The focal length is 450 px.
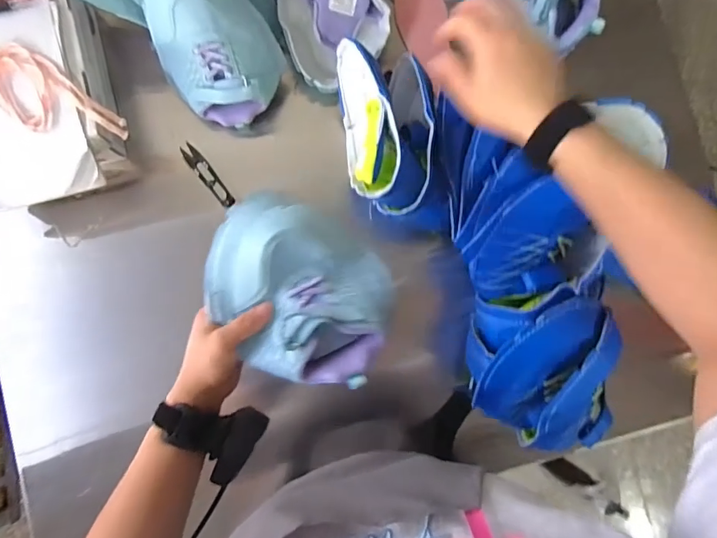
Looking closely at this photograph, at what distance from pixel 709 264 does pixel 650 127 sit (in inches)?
16.10

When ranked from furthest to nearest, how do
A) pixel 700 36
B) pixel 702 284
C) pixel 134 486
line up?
pixel 700 36
pixel 134 486
pixel 702 284

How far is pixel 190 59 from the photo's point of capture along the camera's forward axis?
545 millimetres

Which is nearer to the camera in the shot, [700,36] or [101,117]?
[101,117]

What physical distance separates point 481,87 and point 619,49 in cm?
50.1

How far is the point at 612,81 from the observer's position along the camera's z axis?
27.78 inches

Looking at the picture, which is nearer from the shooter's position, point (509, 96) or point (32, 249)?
point (509, 96)

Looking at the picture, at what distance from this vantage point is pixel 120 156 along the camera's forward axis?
60.0 centimetres

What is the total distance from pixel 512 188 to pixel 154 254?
4.953ft

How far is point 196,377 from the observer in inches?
16.30

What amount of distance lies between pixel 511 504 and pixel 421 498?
5.5 centimetres

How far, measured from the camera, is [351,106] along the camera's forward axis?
1.924 ft

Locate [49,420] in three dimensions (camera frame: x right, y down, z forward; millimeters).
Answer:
(-1019, 498, 1481)

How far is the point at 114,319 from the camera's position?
1604 millimetres

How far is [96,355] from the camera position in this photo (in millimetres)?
1579

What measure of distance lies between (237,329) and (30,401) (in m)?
1.41

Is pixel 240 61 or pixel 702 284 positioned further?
pixel 240 61

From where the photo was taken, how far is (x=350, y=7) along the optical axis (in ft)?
1.96

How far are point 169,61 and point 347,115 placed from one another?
23.1 centimetres

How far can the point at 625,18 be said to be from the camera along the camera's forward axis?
683 millimetres

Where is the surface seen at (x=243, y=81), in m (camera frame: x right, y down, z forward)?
(-0.141, -0.231, 0.553)

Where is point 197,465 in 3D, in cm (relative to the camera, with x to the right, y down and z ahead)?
(-15.0, 18.4, 42.1)

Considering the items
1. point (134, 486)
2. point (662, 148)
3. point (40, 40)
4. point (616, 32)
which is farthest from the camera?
point (616, 32)
